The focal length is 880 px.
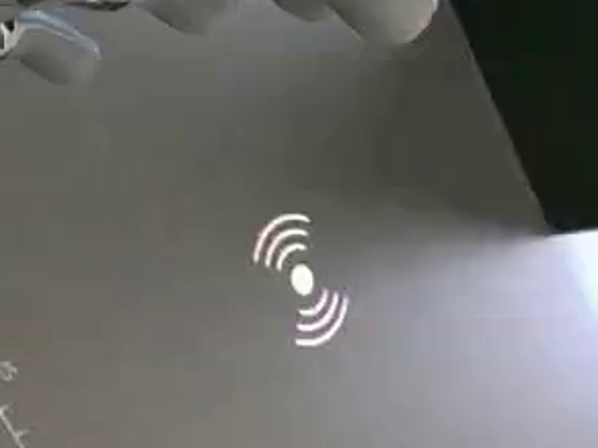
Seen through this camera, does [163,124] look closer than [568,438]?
Yes

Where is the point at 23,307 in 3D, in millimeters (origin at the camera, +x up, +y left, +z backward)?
(-25, 85, -262)

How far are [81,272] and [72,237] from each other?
1.2 centimetres

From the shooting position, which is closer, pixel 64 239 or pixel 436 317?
pixel 64 239

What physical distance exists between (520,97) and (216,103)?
167 mm

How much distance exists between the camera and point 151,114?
0.30 m

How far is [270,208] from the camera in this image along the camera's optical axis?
0.33m

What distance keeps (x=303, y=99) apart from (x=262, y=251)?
0.07 metres

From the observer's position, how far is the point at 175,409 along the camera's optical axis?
292mm

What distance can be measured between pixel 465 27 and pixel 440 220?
98 millimetres

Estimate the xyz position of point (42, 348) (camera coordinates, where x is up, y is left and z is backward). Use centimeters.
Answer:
(-3.8, 7.9, -26.4)

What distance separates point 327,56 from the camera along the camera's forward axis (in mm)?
367

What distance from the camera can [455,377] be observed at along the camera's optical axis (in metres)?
0.39

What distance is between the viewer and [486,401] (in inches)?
15.59

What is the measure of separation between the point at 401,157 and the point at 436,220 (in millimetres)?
33

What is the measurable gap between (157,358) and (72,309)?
0.113 ft

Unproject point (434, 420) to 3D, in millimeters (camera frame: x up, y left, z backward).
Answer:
(-82, -56, -373)

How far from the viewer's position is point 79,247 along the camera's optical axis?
27.8cm

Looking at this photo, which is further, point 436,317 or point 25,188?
point 436,317

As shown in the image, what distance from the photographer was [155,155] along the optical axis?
303mm

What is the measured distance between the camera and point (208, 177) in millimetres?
317
